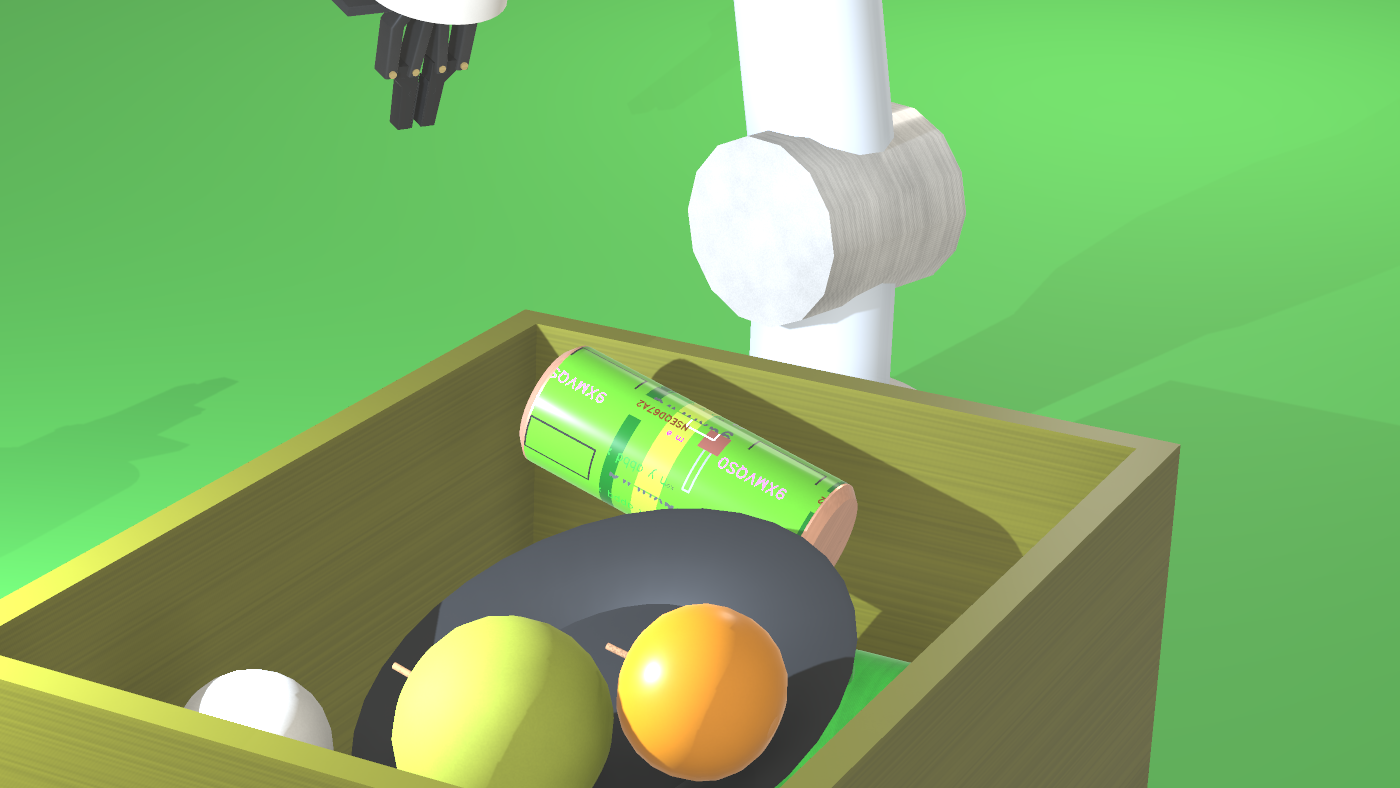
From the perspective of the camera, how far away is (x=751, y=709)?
1010 mm

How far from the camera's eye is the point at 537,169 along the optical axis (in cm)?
210.2

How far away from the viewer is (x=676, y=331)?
1.796 m

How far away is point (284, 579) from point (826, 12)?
0.485 meters

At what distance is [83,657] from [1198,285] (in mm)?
1030

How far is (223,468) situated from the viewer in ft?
5.160

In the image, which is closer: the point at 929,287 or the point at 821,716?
the point at 821,716

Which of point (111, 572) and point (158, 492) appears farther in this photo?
point (158, 492)

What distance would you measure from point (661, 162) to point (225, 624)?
105.0 centimetres

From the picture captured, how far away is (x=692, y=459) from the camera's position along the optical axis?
1186mm

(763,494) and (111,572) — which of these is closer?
(111,572)

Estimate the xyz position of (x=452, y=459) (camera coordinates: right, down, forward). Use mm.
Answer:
(-103, 27, 1251)

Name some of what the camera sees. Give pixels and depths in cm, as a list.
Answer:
- can (672, 452): 118.9 cm

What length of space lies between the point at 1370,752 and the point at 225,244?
89.0cm

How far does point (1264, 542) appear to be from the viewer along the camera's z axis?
60.11 inches

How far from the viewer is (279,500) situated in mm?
1136

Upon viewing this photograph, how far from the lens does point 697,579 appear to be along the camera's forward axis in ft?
3.723

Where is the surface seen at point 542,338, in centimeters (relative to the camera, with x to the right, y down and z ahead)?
(-6.8, -2.4, 129.5)
